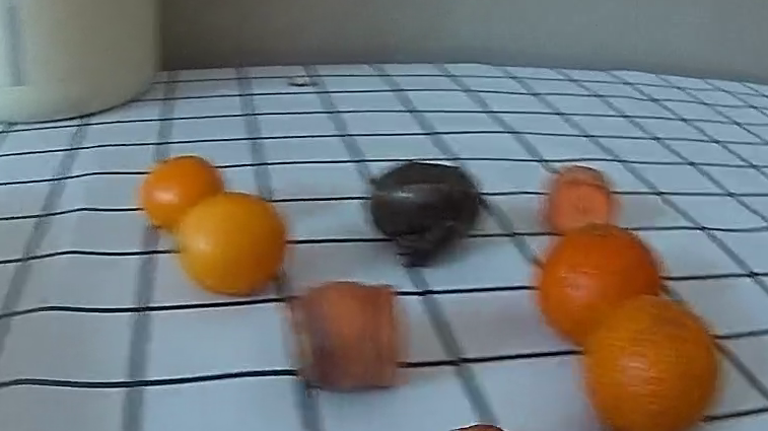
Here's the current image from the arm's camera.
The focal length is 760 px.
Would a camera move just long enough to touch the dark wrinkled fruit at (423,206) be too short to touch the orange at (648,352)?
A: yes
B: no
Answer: B
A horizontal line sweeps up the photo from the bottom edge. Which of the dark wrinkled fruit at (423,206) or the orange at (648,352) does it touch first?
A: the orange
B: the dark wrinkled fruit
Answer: A
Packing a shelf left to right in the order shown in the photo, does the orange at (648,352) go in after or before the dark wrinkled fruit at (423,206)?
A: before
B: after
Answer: B
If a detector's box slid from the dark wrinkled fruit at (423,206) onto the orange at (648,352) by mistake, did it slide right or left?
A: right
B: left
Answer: A
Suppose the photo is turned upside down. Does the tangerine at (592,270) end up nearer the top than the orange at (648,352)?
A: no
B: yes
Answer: A
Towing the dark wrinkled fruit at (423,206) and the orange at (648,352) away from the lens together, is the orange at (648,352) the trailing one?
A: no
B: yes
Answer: B
